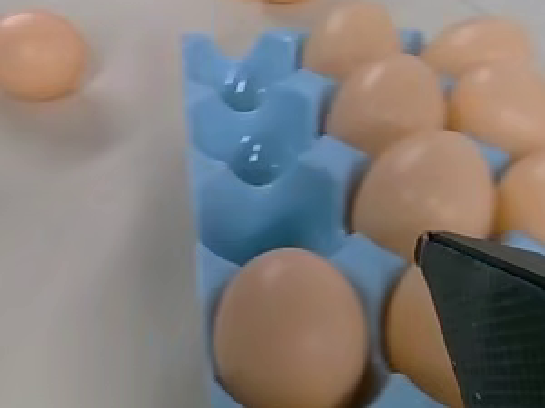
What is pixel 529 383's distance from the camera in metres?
0.083

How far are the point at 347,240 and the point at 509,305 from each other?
0.137 metres

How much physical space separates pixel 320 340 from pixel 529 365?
0.362 ft

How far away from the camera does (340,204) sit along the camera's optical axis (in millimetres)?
242

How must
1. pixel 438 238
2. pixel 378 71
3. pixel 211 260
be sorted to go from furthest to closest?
1. pixel 378 71
2. pixel 211 260
3. pixel 438 238

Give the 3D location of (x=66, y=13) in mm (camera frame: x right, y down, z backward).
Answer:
(-113, -105, -379)

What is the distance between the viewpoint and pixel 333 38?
0.978 feet

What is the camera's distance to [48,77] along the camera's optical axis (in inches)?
11.55

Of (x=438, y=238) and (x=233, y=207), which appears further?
(x=233, y=207)

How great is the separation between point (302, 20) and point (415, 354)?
0.783ft

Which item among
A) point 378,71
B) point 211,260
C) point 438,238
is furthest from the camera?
point 378,71

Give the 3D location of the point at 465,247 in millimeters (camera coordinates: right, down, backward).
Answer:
(25, 6, -99)

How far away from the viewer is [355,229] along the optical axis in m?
0.239

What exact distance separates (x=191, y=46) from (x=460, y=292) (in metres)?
0.231

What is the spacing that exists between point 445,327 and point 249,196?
14.7 cm

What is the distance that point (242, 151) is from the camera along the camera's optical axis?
27.7 centimetres

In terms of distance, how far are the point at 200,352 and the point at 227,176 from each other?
0.194 ft

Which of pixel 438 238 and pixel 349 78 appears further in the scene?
pixel 349 78

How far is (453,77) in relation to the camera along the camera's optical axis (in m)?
0.292

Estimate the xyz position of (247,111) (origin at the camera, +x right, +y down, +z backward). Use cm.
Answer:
(-1.1, -3.8, -29.9)

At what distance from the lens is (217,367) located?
196mm

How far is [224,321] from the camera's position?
19.8 cm
